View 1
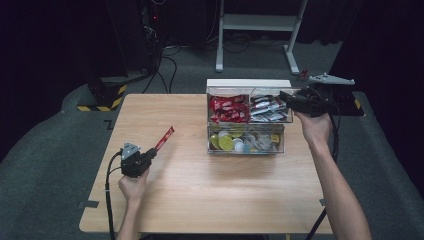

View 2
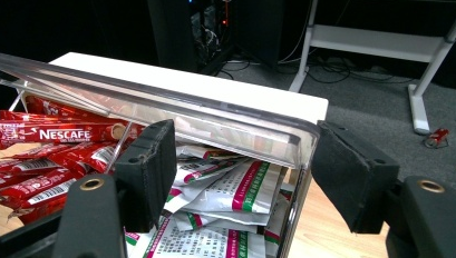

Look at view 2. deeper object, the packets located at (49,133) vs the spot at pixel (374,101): the spot at pixel (374,101)
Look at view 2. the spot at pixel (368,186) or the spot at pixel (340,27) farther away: the spot at pixel (340,27)
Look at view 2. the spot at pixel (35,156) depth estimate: 0.174 m
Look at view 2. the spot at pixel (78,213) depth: 0.055 m
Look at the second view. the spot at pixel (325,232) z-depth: 0.353 m
